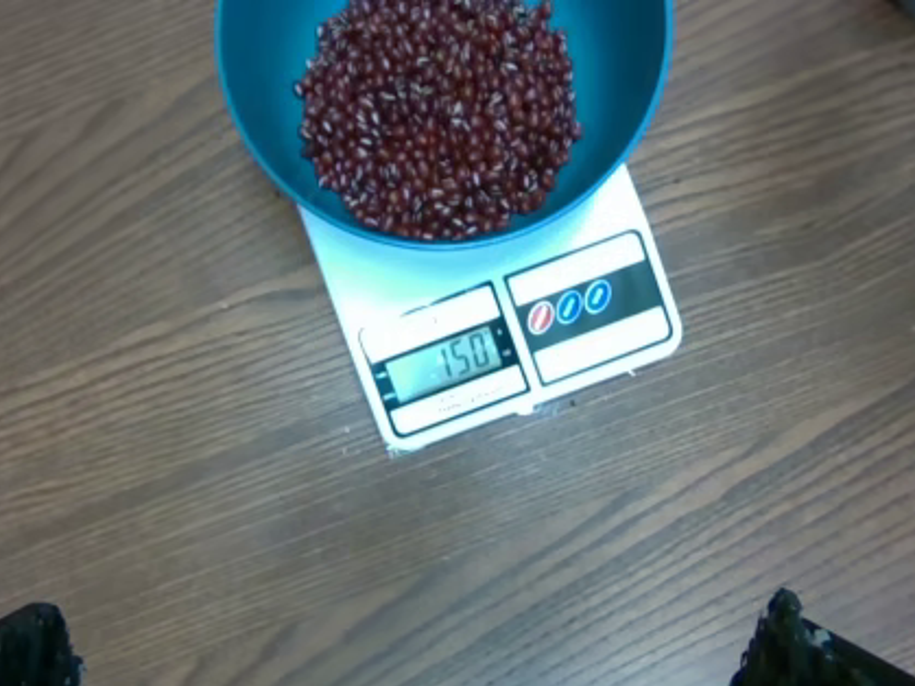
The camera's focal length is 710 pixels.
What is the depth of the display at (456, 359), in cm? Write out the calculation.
True size ≈ 5.2 cm
Edge pixels: (394, 383), (497, 345)
Size in the image = √((497 − 394)² + (383 − 345)²) = 110 px
Depth = focal length × true size / size in the image = 710 × 5.2 / 110 = 33.6 cm
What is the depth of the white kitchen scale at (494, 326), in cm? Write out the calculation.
True size ≈ 15.1 cm
Edge pixels: (346, 334), (648, 234)
Size in the image = √((648 − 346)² + (334 − 234)²) = 318 px
Depth = focal length × true size / size in the image = 710 × 15.1 / 318 = 33.7 cm
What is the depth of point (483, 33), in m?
0.307
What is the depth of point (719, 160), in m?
0.357
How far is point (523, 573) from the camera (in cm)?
35.1
